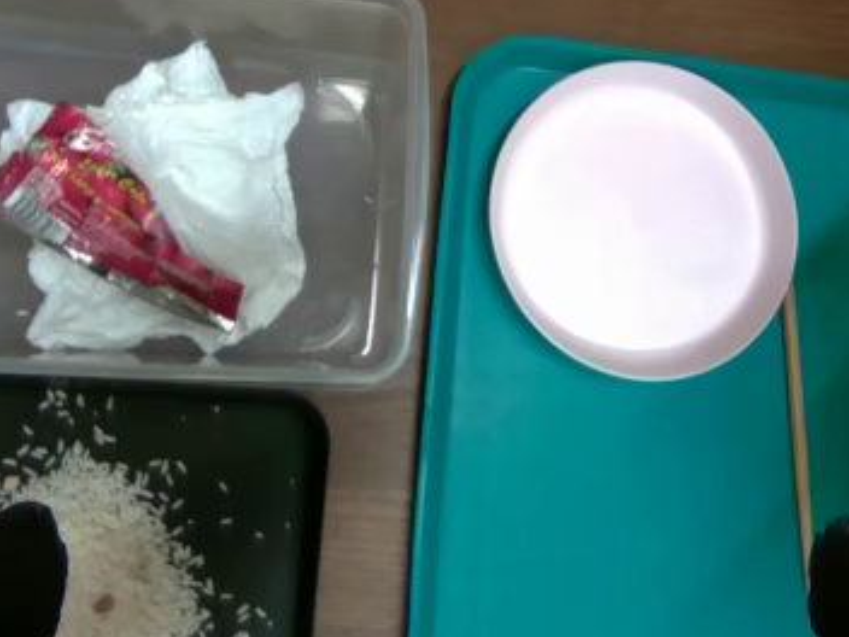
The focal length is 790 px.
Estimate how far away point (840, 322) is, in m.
0.485
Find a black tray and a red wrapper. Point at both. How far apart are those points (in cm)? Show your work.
Black tray: pixel (249, 437), depth ≈ 42.3 cm
Red wrapper: pixel (71, 196), depth ≈ 37.9 cm
Offset across the image ≈ 14.7 cm
Depth offset = 42.3 - 37.9 = 4.4 cm
Distance = √(offset across the image² + depth offset²) = √(14.7² + 4.4²) = 15.3 cm
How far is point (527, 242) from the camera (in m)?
0.458
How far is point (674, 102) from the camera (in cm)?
47.9
